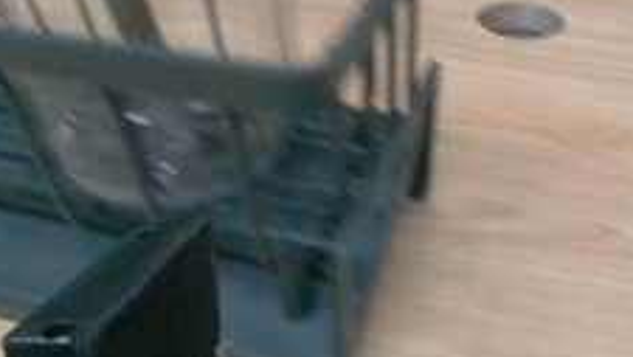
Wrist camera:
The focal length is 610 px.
Compute the depth of pixel 426,310 in camera coordinates.
Approximately 7.5 inches
Compute the depth of the basket at pixel 232,80 in camera coordinates.
Approximately 4.3 inches
Compute the depth of pixel 538,68 in camera coordinates.
Approximately 12.0 inches
Compute the depth of pixel 389,307 in camera coordinates.
Approximately 7.6 inches
Compute the depth of the blurred jar at pixel 108,150 in camera coordinates.
Approximately 5.8 inches
